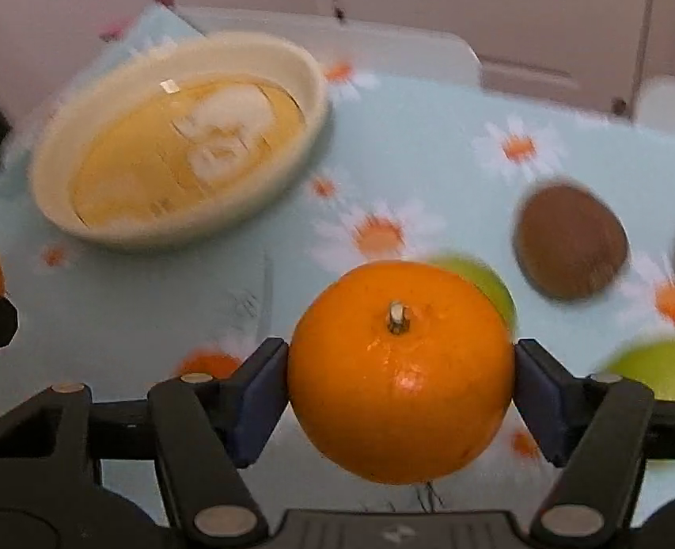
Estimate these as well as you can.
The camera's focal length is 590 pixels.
[request] How do pixel (x=582, y=121) and pixel (x=458, y=26) compare, which is closer to the camera?
[reply] Pixel (x=582, y=121) is nearer the lens.
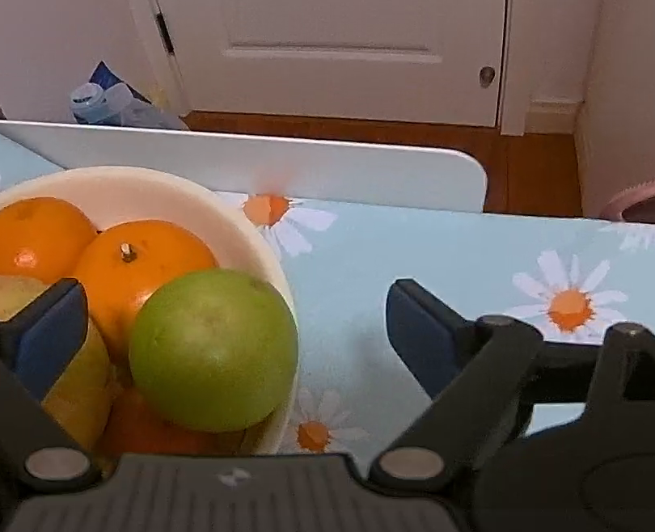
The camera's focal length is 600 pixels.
[request] How do pixel (x=305, y=445) and pixel (x=601, y=23) compare, which is closer to the camera?
[reply] Pixel (x=305, y=445) is nearer the lens.
